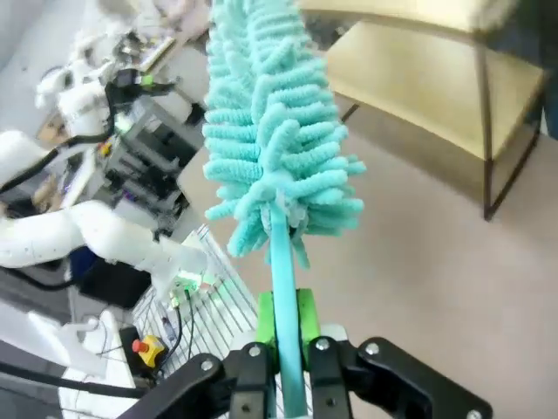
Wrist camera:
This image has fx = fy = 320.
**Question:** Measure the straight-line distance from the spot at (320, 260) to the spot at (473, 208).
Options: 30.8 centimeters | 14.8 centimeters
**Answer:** 30.8 centimeters

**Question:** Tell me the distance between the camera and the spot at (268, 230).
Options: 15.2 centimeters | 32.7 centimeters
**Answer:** 15.2 centimeters

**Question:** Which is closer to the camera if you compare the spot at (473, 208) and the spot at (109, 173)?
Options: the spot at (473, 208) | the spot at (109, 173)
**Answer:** the spot at (473, 208)

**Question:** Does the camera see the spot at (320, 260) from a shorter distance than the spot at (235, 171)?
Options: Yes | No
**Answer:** No

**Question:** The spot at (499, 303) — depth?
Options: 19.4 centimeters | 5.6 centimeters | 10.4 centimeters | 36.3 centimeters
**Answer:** 36.3 centimeters

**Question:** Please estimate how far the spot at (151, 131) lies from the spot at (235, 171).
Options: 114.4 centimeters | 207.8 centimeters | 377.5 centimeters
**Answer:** 207.8 centimeters

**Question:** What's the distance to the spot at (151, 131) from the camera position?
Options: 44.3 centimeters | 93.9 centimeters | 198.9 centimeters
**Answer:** 198.9 centimeters

